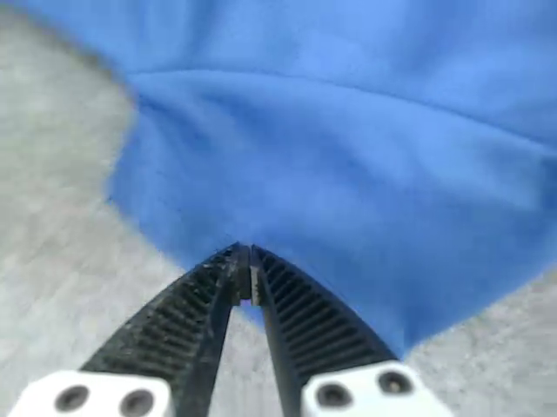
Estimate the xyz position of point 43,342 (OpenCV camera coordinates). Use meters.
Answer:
(-0.088, 0.053, 0.152)

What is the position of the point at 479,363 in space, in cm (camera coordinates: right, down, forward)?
(7.7, 5.9, 14.9)

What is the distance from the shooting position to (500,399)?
0.507 feet

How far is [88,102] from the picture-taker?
0.393 feet

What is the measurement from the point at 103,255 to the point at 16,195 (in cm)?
3.4

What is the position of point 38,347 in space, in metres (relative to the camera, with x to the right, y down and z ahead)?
(-0.091, 0.055, 0.153)

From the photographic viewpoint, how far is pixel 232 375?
15.5cm

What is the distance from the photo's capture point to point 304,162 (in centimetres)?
12.9

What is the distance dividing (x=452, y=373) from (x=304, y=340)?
0.091 metres

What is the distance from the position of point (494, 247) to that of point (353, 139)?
0.058 metres

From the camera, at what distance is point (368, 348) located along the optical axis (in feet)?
0.285

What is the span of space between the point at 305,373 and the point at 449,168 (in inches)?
3.07

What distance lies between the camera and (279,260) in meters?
0.125

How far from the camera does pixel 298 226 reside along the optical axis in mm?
134

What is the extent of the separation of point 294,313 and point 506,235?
76 mm

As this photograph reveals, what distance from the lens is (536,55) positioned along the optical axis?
0.363 feet

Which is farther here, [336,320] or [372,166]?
[372,166]

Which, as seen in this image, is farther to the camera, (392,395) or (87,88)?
(87,88)

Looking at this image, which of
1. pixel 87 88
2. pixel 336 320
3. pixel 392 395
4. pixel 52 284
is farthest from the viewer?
pixel 52 284

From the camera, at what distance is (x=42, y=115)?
12.2cm

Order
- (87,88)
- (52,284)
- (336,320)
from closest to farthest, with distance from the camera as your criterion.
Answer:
(336,320) < (87,88) < (52,284)

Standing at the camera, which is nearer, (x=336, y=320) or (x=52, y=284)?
(x=336, y=320)
